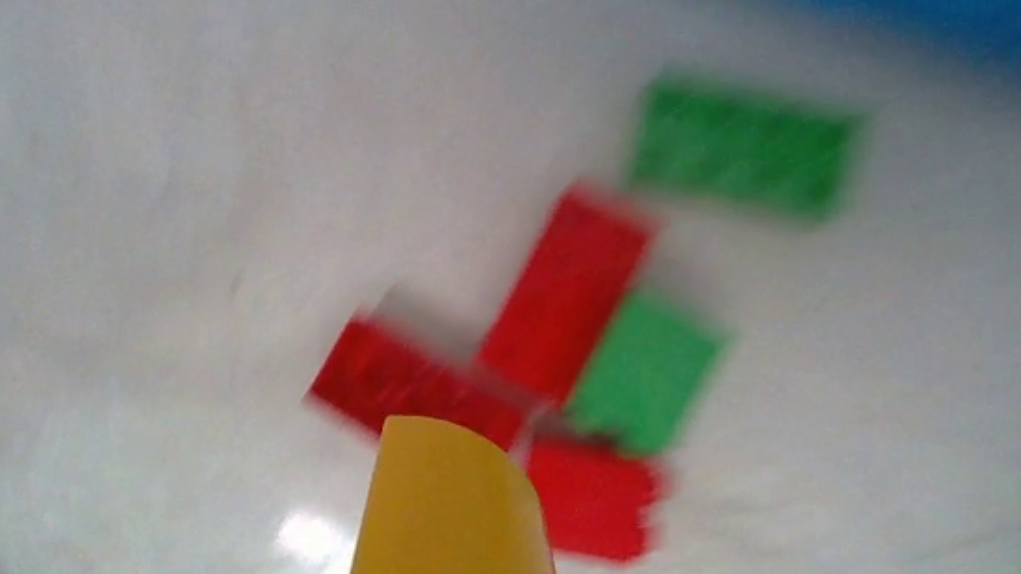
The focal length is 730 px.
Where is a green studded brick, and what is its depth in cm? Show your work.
Pixel: (646, 372)
Edges: (612, 437), (681, 308)
Size in pixels = √((681 - 612)² + (437 - 308)²) = 146 px
True size ≈ 4.2 cm
Depth = focal length × true size / size in pixels = 730 × 4.2 / 146 = 21.0 cm
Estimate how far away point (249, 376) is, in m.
0.26
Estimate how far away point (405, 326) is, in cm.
24.8
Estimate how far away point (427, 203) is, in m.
0.24
